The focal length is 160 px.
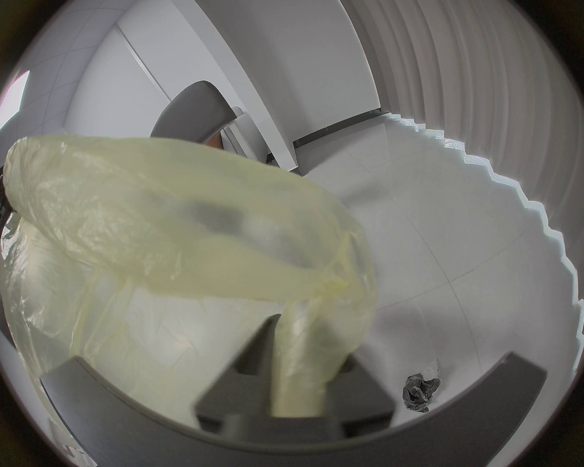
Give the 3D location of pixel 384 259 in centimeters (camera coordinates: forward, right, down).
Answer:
(54.3, 35.3, 9.6)

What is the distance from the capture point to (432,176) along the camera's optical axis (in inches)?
25.31

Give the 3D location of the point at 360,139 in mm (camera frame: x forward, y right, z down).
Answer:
(1209, 620, -841)

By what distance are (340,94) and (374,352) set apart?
2021 mm

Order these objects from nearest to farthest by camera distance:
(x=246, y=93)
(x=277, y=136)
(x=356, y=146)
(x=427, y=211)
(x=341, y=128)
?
1. (x=427, y=211)
2. (x=246, y=93)
3. (x=277, y=136)
4. (x=356, y=146)
5. (x=341, y=128)

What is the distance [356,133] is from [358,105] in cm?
40.6

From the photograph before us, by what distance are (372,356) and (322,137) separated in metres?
1.92

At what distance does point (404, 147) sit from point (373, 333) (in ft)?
3.84

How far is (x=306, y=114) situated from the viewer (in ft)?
4.67

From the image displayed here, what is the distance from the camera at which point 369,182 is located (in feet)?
2.73

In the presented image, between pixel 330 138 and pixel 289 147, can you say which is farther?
pixel 330 138

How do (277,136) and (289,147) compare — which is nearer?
(277,136)

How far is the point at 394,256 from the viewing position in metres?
0.53

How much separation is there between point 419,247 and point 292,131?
1.65 metres

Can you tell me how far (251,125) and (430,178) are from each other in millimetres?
1487

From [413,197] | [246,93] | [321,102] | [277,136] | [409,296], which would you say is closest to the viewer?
[409,296]

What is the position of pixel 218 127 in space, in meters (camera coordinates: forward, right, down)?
(0.449, -0.249, -0.365)

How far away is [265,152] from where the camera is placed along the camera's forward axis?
1.58 metres

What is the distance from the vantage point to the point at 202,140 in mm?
478

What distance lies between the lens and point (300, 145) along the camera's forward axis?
1.69m

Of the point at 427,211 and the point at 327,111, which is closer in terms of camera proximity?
the point at 427,211

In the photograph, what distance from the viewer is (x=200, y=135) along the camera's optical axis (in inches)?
18.06

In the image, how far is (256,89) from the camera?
0.75 metres
